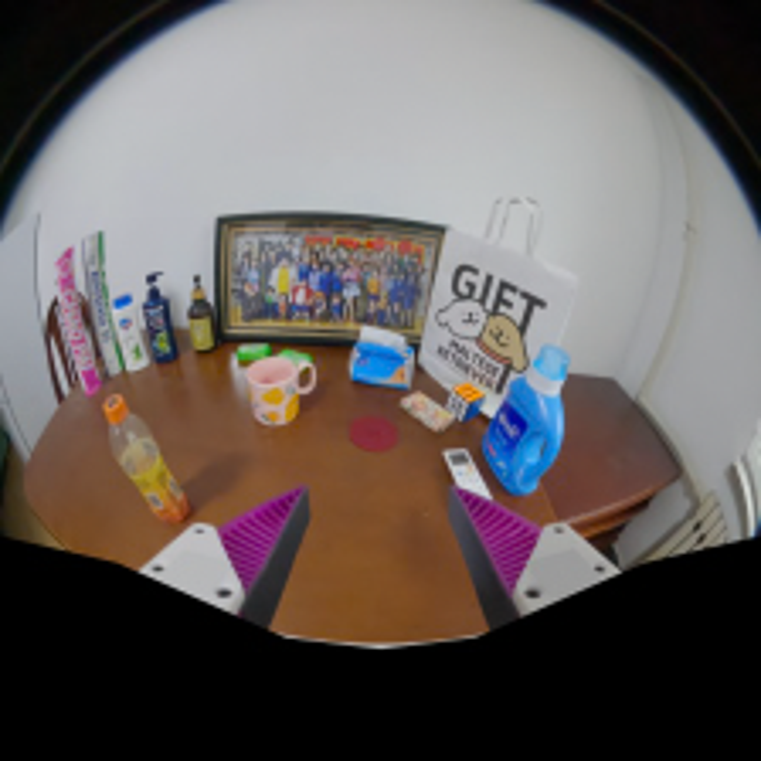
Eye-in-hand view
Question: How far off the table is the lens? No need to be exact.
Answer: 0.39 metres

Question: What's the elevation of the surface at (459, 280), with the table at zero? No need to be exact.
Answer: 0.25 metres

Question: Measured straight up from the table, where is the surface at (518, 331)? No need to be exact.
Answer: 0.21 metres

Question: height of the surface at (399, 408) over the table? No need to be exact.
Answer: 0.00 metres

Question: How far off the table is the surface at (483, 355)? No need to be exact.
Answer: 0.13 metres

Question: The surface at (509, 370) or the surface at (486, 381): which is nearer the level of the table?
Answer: The surface at (486, 381)

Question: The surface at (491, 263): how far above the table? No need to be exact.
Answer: 0.31 metres

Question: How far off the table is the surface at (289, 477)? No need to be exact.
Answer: 0.00 metres

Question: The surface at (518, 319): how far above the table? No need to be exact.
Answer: 0.23 metres

